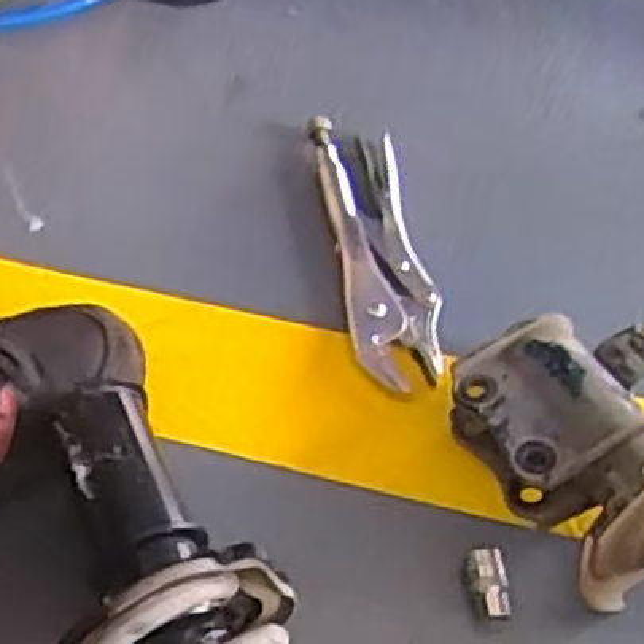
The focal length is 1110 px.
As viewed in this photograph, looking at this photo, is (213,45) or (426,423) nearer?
(426,423)

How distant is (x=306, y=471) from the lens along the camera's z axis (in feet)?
2.231

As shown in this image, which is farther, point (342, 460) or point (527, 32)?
point (527, 32)

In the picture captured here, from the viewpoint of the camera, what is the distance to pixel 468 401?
65.9cm

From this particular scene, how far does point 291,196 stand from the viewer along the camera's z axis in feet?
2.598

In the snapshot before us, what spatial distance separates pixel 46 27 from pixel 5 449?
42.9 centimetres

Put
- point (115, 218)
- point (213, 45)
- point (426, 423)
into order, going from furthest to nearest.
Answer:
point (213, 45) > point (115, 218) > point (426, 423)

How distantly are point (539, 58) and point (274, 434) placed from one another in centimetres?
39.4

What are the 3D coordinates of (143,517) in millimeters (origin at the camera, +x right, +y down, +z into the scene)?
(-90, 99, 556)

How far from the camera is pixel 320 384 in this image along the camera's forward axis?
711 mm

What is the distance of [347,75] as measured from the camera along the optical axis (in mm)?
867

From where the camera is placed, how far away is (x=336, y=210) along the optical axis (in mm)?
777

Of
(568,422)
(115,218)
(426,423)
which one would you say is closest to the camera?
(568,422)

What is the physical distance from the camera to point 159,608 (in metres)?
0.500

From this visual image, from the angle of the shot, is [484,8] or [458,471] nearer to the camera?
[458,471]

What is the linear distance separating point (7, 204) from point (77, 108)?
11.2 cm

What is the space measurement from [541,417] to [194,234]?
281 mm

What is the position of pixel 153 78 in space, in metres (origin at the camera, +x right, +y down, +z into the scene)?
(-0.131, -0.188, 0.860)

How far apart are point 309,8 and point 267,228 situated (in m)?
0.223

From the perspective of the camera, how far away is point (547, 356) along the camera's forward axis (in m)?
0.659

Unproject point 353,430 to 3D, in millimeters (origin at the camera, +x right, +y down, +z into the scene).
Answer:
(20, 67, 692)

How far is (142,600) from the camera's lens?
50.0 centimetres

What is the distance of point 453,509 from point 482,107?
0.333m
